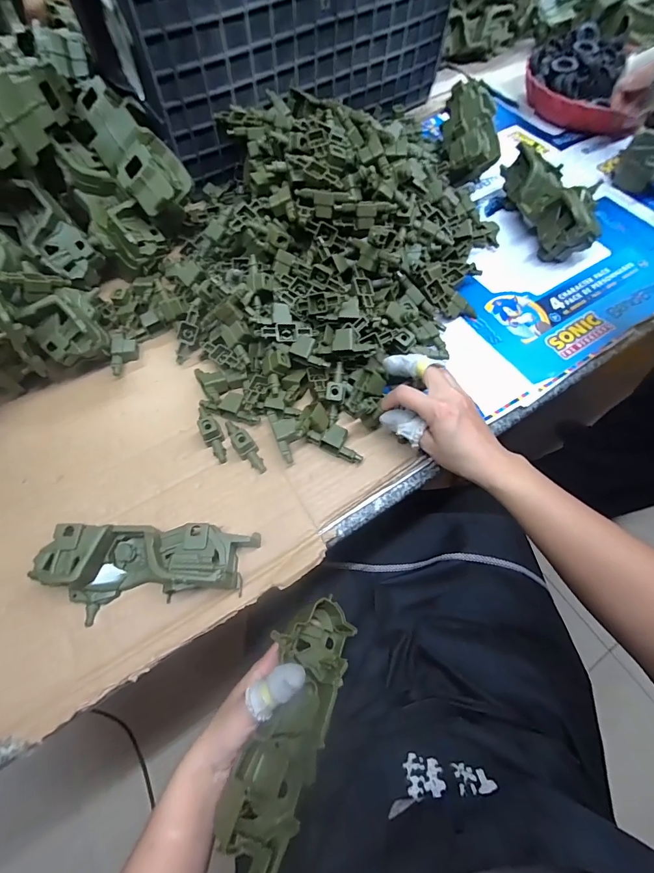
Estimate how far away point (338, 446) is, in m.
0.38
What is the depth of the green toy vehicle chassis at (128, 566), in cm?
32.5
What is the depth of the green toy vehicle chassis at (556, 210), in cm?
51.3
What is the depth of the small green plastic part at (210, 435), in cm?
38.9
